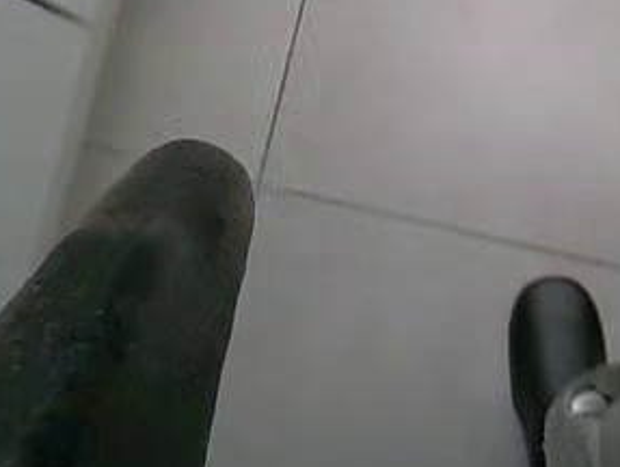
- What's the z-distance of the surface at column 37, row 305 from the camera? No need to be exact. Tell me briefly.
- Roughly 7 centimeters from the viewpoint.
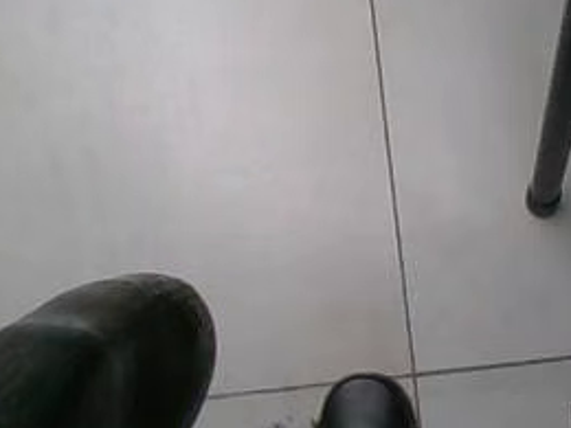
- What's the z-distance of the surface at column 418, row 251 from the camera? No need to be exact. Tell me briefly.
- Roughly 63 centimeters from the viewpoint.
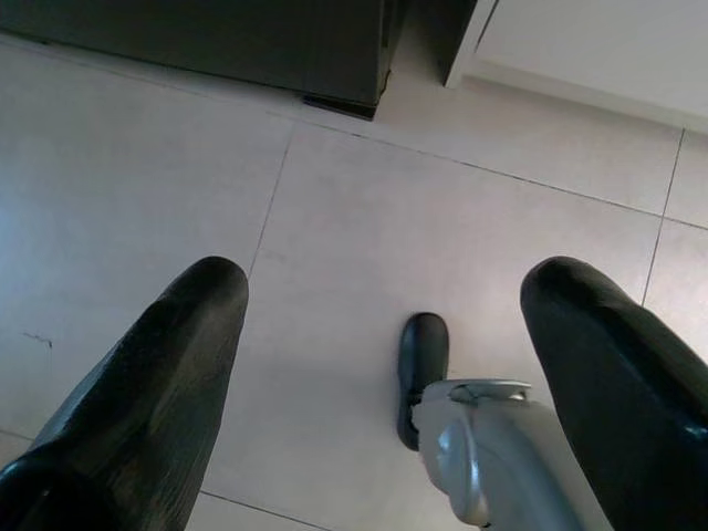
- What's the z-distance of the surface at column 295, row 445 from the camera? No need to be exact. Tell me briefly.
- Roughly 64 centimeters from the viewpoint.
